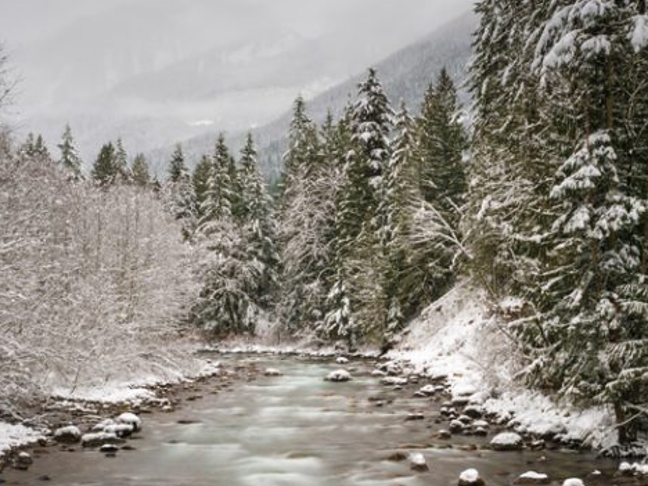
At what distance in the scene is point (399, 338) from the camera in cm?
3698

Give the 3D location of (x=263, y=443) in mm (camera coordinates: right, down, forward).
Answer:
(-1444, 4969, 16127)

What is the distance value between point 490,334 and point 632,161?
8.45 m

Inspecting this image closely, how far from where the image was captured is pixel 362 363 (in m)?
34.7

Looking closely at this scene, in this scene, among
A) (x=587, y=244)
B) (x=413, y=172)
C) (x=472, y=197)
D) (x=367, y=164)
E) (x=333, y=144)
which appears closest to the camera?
(x=587, y=244)

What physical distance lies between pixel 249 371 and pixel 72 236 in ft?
34.2

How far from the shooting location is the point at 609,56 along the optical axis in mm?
13278

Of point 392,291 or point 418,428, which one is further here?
point 392,291

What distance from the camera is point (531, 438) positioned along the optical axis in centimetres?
1511

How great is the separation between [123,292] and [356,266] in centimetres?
1443

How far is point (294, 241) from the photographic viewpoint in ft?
149

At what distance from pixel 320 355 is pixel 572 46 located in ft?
97.3

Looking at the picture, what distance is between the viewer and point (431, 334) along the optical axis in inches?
1376

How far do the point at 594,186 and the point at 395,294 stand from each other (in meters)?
22.6

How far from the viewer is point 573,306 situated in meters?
13.4

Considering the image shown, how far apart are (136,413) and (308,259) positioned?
25.5m

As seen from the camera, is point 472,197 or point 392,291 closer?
point 472,197

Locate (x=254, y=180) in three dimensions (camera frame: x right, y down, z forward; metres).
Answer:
(-4.85, -4.27, 49.25)

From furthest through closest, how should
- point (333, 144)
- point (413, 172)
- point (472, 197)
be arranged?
point (333, 144)
point (413, 172)
point (472, 197)

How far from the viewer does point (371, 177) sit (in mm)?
39331

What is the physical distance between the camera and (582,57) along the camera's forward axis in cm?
1341

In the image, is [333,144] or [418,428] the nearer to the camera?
[418,428]

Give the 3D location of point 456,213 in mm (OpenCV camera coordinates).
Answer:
(5863, -1186, 29192)
